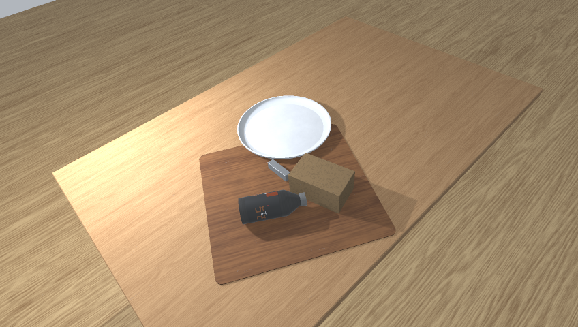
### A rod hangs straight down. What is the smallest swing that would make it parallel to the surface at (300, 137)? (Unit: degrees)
90 deg

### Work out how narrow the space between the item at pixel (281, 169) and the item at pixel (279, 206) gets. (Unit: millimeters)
56 mm

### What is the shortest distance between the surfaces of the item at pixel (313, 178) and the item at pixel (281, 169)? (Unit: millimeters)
21 mm

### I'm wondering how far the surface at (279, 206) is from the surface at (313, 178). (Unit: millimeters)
98 mm

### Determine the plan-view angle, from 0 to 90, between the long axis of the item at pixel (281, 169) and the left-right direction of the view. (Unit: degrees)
47 deg

